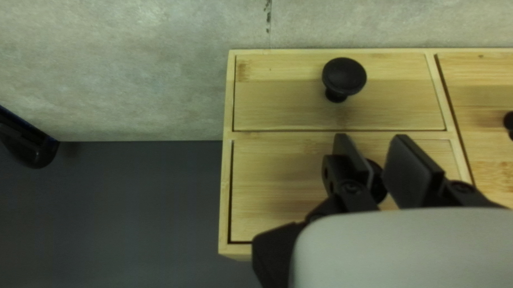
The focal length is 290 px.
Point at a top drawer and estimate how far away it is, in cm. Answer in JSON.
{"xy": [280, 101], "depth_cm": 20.9}
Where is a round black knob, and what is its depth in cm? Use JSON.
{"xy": [344, 75], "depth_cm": 19.3}
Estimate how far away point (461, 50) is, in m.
0.234
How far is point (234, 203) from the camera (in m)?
0.180
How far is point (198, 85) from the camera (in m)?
0.294
